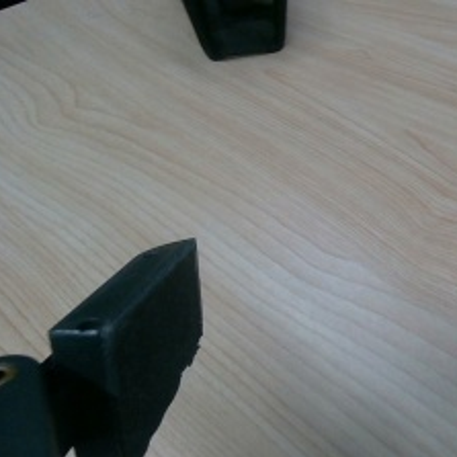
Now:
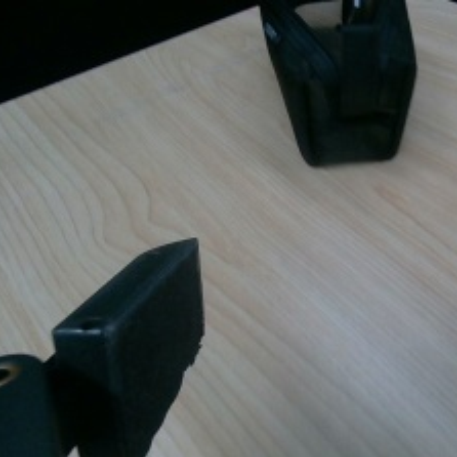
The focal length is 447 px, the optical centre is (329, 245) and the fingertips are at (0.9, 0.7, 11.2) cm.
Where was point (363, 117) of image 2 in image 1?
[246, 11]
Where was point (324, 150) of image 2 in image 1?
[222, 44]
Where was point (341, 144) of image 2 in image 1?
[235, 39]
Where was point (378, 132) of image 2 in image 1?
[263, 27]
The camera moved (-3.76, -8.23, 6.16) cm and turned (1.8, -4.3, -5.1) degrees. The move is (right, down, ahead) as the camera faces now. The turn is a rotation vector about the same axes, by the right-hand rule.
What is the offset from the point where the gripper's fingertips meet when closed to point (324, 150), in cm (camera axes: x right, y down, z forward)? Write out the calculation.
Match in image 1: (222, 44)
Lens distortion: small
Corrected for the turn = (222, 44) rotated by (-1.8, 4.3, 5.1) degrees = (275, 56)
Disparity in y = 56 - 150 = -94 px
Pixels from centre = 56 - 245 = -189 px
Depth = (focal length * move down - pixels from centre * move ahead) / disparity = (447 * (-8.23) - (-189) * 6.16) / (-94) = (-3678.81 - (-1164.24)) / (-94) = -2514.57 / (-94) = 26.8 cm
Right of the camera = (x - centre x) * depth / focal length = (324 - 329) * 26.8 / 447 = -0.3 cm
Down from the camera = (y - centre y) * depth / focal length = (150 - 245) * 26.8 / 447 = -5.7 cm
From the fingertips = (right, down, depth) - fingertips = (-0.3, -5.7, 26.8) - (0.9, 0.7, 11.2) = (-1.2, -6.4, 15.6) cm
Between the fingers? no
